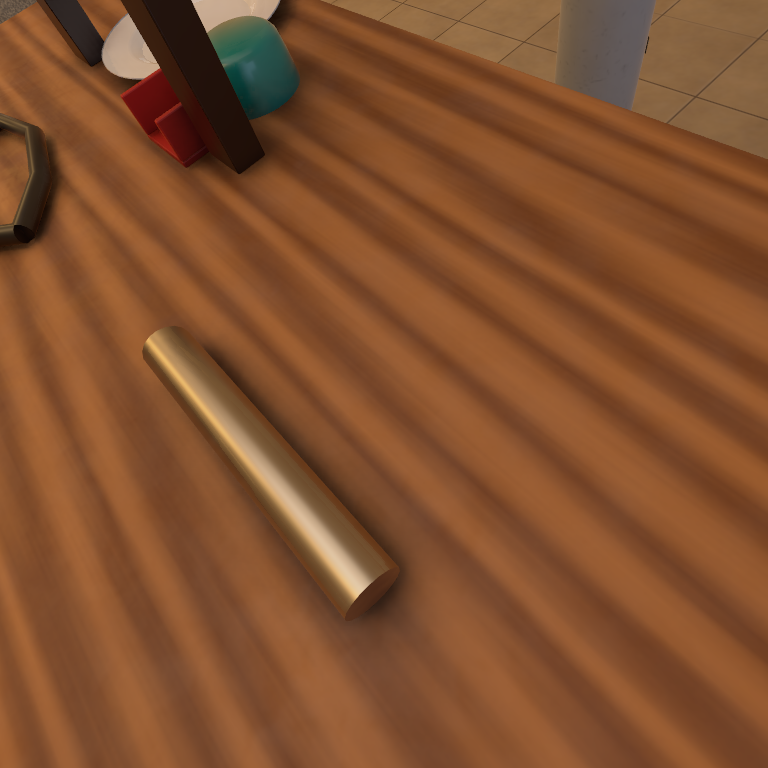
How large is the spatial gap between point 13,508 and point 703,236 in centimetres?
55.0

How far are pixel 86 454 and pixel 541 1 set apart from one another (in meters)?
2.275

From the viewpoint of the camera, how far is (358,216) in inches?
17.78

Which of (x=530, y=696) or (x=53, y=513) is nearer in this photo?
(x=530, y=696)

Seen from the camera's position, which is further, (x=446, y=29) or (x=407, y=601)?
(x=446, y=29)

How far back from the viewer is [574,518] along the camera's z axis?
11.54 inches

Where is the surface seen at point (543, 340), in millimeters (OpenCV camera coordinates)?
(112, -30, 353)

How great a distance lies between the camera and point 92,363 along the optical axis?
17.14 inches

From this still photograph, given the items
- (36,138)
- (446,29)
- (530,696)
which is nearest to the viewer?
(530,696)

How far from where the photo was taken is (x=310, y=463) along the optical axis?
0.346 m

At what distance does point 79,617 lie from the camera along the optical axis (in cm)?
32.9

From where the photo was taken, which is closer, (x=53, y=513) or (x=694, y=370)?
(x=694, y=370)

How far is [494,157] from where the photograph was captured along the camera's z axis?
0.450 metres

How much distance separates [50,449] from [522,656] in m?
0.375

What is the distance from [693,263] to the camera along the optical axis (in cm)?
35.6

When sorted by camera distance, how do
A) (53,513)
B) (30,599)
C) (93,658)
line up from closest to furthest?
1. (93,658)
2. (30,599)
3. (53,513)

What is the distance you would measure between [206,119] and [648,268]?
0.405 m

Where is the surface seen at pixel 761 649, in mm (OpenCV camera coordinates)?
(185, 130, 247)

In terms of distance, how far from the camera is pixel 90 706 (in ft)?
0.987

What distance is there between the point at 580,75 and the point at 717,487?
3.329 feet

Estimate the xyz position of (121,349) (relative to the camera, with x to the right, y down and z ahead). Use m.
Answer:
(-0.227, -0.030, 0.436)

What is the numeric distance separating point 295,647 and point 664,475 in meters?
0.237

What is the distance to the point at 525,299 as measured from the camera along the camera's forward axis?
372 mm
